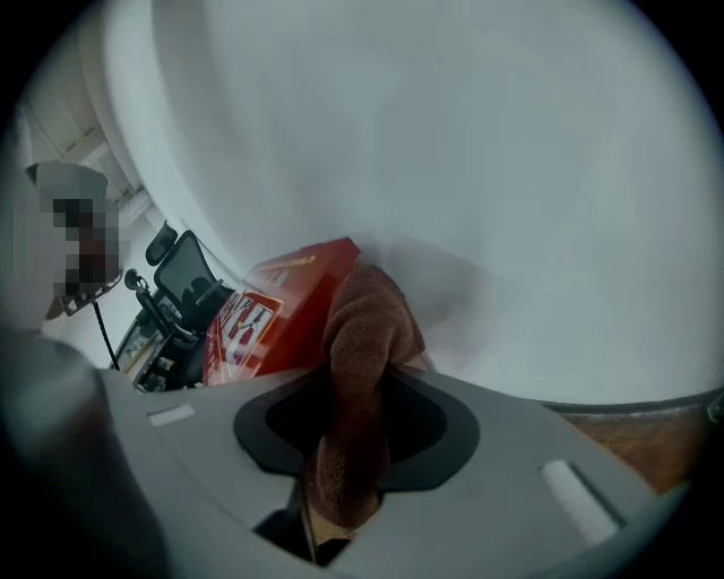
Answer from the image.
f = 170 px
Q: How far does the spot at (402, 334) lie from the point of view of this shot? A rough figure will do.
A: 11 centimeters.
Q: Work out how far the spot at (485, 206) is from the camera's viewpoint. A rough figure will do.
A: 9 centimeters.
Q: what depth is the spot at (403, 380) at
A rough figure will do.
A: 9 centimeters.
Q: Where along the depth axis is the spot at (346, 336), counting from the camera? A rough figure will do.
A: 10 centimeters.
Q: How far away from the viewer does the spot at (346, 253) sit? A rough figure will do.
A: 14 centimeters.
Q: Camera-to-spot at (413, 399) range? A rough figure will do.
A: 7 centimeters.
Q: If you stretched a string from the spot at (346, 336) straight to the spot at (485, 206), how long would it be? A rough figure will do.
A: 12 centimeters.
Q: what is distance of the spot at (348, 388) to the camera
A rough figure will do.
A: 9 centimeters.
